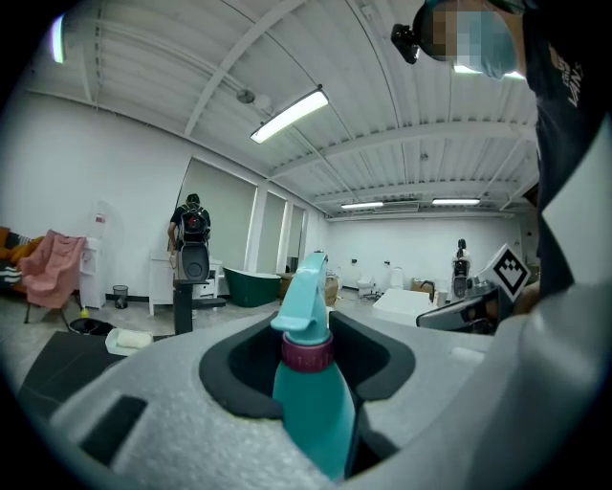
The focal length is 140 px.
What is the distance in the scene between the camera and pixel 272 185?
11.582 feet

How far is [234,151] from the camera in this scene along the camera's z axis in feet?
7.982

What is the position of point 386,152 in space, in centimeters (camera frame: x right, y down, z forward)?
(141.6, -159.0, 211.1)

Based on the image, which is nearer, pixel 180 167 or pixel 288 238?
pixel 180 167

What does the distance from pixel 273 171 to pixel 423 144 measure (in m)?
3.039

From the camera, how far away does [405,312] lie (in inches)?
49.93

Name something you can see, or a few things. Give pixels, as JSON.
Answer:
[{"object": "teal spray bottle", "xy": [311, 411]}]

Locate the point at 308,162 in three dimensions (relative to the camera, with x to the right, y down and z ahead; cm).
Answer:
(3.6, -152.2, 251.9)

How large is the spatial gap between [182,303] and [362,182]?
381.8 centimetres

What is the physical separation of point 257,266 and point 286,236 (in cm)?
113.9

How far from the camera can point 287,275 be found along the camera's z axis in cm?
324.7

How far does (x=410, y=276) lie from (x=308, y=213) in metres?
3.824

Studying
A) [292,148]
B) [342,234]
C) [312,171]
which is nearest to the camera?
[292,148]

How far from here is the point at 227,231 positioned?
2738 millimetres

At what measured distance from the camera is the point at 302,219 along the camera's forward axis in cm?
471.0

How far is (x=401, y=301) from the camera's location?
1631mm

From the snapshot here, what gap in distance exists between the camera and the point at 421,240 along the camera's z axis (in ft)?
12.383

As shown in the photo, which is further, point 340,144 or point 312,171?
point 312,171
